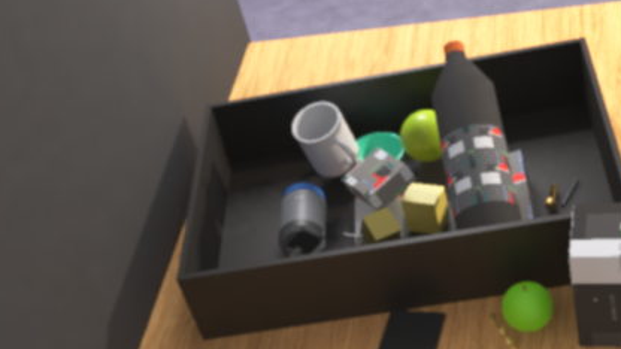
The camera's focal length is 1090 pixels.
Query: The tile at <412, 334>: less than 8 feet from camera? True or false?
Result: true
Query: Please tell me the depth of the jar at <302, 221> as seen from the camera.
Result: about 5.1 feet
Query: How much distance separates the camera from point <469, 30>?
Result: about 6.4 feet
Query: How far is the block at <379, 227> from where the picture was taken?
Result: about 4.8 feet
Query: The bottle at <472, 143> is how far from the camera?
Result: about 4.7 feet
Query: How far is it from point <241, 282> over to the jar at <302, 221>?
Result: about 0.5 feet
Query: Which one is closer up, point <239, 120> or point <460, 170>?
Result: point <460, 170>
